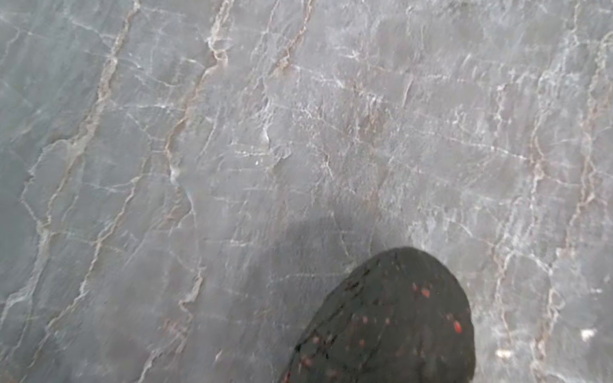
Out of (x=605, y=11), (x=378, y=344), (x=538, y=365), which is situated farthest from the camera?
(x=605, y=11)

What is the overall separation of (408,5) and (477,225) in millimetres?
88

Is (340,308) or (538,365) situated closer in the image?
(340,308)

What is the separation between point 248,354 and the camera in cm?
17.2

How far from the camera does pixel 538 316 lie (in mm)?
159

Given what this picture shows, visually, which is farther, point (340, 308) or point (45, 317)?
point (45, 317)

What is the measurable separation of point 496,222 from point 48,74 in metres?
0.19

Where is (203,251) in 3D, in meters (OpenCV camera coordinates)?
(-0.039, 0.022, 0.182)

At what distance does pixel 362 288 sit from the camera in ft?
0.43

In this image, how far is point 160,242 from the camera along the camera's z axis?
7.28 inches

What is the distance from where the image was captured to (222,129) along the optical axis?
0.624 feet

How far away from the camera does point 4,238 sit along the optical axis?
0.20 meters

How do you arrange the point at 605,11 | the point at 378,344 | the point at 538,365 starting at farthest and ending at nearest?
the point at 605,11
the point at 538,365
the point at 378,344

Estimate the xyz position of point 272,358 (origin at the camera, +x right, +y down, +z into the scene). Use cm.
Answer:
(-1.2, 5.9, 17.0)

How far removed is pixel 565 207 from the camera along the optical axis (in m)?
0.17

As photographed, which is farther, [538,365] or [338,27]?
[338,27]

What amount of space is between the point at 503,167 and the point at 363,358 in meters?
0.09

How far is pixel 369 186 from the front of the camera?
177 millimetres

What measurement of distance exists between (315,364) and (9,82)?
6.80 inches

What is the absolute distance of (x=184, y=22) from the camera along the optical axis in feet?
0.66

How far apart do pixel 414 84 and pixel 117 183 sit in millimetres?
124

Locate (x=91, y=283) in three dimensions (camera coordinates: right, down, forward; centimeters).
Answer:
(-8.3, 3.4, 18.6)
